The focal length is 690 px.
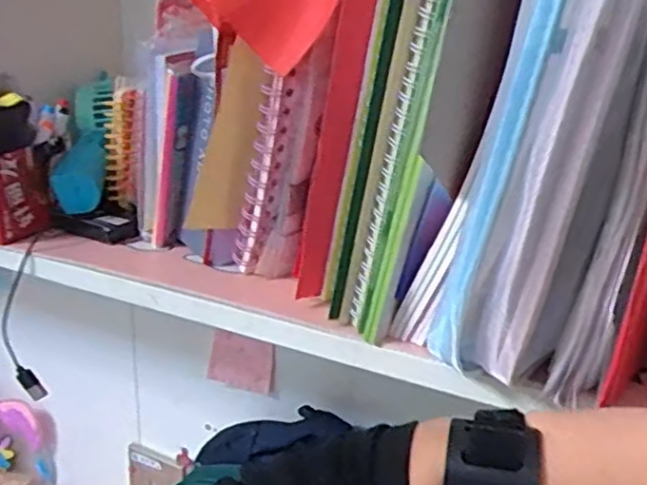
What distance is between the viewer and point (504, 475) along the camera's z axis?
265 mm

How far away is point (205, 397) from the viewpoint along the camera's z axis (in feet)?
2.753

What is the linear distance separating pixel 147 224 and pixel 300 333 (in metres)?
0.197

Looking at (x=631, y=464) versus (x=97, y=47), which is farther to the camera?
(x=97, y=47)

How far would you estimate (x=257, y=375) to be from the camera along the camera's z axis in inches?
28.94

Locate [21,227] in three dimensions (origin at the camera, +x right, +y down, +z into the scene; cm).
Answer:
(-25.1, -1.2, 57.7)

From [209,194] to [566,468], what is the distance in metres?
0.295

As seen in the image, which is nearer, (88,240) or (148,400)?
(88,240)

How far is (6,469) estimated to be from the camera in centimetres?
100.2

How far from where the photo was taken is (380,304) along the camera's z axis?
0.407m

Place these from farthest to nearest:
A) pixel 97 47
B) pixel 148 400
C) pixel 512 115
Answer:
pixel 97 47 > pixel 148 400 > pixel 512 115

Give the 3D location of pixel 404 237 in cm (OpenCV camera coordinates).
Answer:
(4.5, -0.3, 38.2)

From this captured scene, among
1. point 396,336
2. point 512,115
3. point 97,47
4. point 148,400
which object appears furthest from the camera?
point 97,47

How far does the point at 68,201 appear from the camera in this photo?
59.4 centimetres

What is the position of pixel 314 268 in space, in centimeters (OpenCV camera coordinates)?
(-0.6, 1.7, 45.7)

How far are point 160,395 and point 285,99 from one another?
0.512 metres

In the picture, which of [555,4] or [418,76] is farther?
[418,76]

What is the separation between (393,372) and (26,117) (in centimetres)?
37.0

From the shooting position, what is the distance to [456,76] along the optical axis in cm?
31.1

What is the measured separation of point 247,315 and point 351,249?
0.305 ft

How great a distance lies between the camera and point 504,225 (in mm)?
313

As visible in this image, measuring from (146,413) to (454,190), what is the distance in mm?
611

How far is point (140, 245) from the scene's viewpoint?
1.889ft
